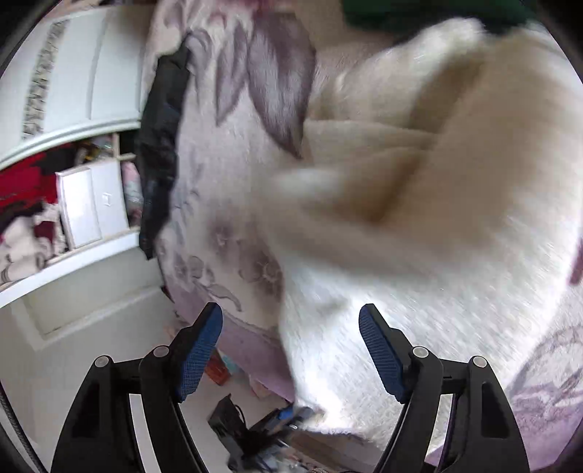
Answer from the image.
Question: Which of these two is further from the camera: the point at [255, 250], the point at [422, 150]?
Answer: The point at [255, 250].

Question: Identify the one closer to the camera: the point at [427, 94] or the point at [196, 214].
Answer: The point at [427, 94].

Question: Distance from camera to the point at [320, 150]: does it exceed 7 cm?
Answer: Yes.

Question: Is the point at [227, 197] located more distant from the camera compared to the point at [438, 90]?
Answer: Yes.

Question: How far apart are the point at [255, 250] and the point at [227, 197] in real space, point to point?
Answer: 7.3 cm.

